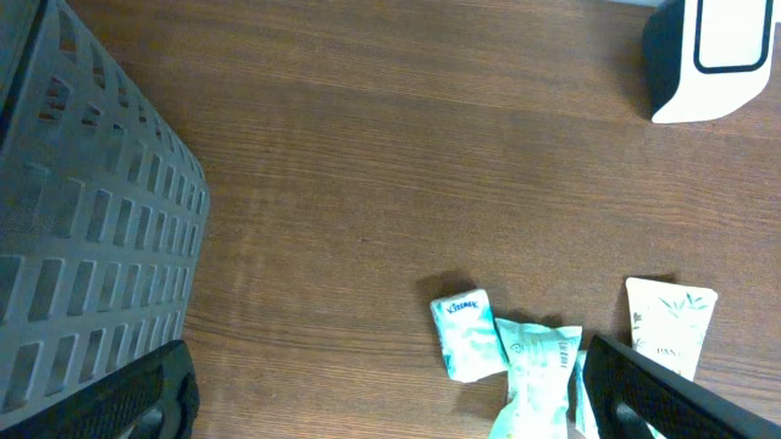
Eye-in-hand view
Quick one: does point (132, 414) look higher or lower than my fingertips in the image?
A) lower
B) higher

A

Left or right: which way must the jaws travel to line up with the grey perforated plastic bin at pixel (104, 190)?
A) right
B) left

B

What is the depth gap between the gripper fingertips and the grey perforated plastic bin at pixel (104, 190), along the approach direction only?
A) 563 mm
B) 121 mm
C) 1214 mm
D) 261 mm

B

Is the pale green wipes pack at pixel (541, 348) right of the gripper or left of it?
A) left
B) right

B

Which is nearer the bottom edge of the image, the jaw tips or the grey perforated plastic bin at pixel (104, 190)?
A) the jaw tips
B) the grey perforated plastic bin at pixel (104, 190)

A

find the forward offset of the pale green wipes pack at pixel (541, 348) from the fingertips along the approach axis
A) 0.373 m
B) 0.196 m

B

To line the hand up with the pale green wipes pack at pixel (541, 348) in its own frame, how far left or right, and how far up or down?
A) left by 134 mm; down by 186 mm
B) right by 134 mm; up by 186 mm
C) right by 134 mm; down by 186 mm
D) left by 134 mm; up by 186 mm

C

